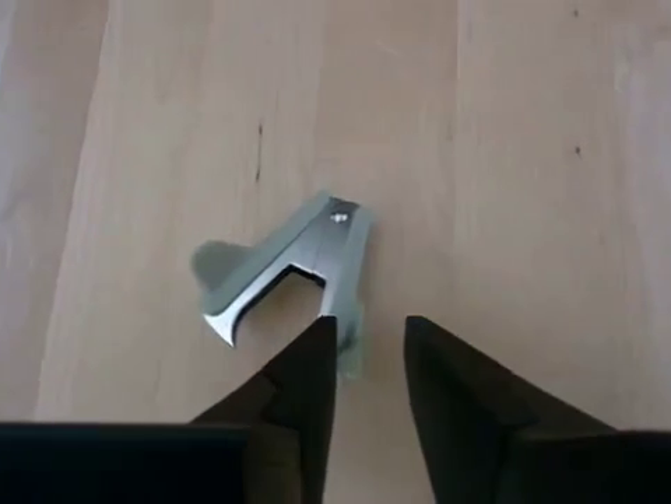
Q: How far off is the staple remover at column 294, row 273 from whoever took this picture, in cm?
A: 14.6 cm
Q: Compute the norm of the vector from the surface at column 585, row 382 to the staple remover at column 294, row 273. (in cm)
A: 9.1 cm
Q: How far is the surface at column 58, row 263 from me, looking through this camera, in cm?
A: 16.9 cm
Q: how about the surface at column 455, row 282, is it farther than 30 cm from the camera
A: Nope
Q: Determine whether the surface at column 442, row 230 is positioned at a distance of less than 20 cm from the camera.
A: Yep
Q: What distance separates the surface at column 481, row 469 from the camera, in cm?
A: 6.4 cm
